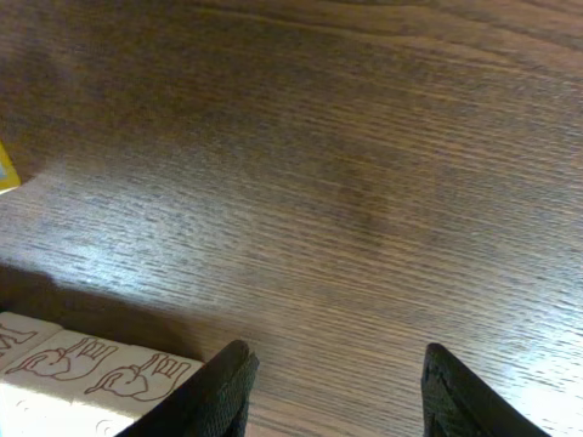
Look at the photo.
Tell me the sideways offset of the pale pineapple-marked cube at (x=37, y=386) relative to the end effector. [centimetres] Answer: Approximately 9.7 cm left.
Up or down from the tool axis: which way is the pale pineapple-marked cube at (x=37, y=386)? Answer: Move down.
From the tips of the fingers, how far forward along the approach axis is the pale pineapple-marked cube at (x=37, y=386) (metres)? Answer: Looks like 0.021 m.
